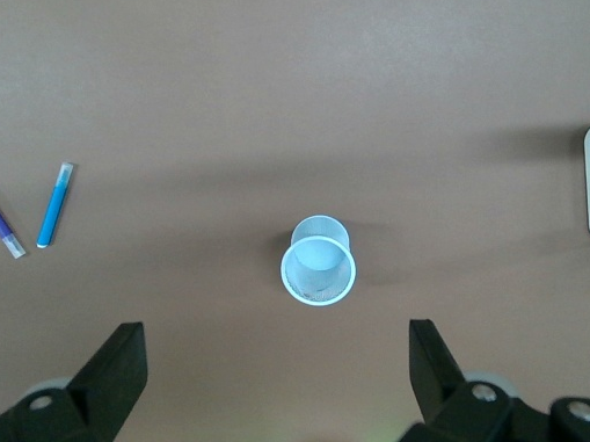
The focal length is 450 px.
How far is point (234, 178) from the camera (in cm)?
62.9
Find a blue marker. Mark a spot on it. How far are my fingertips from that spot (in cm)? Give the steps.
Where the fingertips would meet: at (278, 328), depth ≈ 16.4 cm
Blue marker: at (64, 178), depth ≈ 63.8 cm
Ahead = object depth - fingertip depth = 63.8 - 16.4 = 47.4 cm
Right of the fingertips ≈ -33.7 cm
Down from the fingertips ≈ -4.2 cm
Straight-line distance = √(ahead² + right² + down²) = √(47.4² + (-33.7)² + (-4.2)²) = 58.3 cm
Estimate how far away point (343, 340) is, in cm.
65.9
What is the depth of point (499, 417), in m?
0.096
